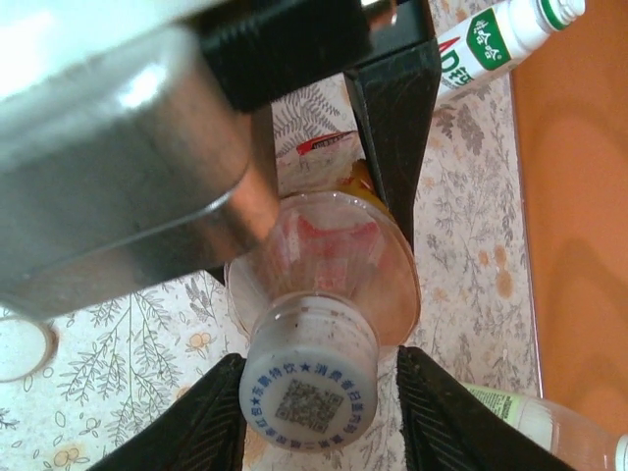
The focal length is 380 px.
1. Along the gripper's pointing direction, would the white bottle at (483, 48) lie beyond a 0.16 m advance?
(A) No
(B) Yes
(B) Yes
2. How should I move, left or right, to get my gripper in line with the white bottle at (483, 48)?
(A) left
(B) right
(B) right
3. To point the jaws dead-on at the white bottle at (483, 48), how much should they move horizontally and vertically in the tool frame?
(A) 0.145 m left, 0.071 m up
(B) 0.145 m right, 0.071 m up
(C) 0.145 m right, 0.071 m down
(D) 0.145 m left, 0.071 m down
(B) 0.145 m right, 0.071 m up
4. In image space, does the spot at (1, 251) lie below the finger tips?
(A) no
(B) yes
(A) no
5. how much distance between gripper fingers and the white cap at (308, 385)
0.016 m
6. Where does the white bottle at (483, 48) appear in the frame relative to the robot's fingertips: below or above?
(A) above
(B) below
(A) above
